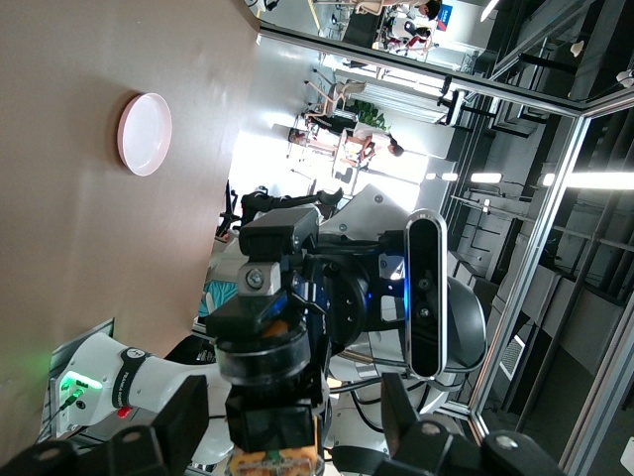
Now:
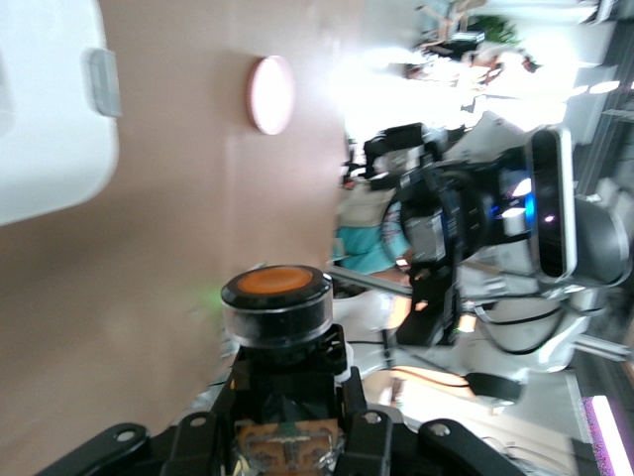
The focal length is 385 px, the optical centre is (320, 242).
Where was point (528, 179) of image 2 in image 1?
[404, 267]
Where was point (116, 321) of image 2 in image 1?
out of view
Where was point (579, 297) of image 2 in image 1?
[443, 376]
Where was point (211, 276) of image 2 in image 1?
[36, 336]
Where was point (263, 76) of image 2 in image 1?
[136, 112]
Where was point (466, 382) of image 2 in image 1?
[330, 456]
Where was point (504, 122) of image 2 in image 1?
[384, 199]
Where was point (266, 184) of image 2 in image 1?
[128, 230]
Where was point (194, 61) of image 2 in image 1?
[48, 79]
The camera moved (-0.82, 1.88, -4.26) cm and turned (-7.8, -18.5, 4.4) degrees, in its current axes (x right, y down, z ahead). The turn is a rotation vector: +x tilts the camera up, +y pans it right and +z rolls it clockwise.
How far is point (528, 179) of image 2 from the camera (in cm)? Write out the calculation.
In image 1: (404, 267)
Lens distortion: small
With the camera's turn undone = (404, 267) rotated by (7.8, 18.5, -4.4) degrees = (550, 201)
Parallax in x = 550 − 528 = 22 px
Pixels from centre = 550 − 320 = 230 px
Depth = (focal length × move right − pixels from centre × move ahead) ÷ parallax = (385 × (-0.82) − 230 × (-4.26)) ÷ 22 = (-315.7 − (-979.8)) ÷ 22 = 664.1 ÷ 22 = 30.2 cm
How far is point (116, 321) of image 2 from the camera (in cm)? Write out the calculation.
In image 1: out of view, so can't triangulate
Depth by eye ≈ 67.7 cm
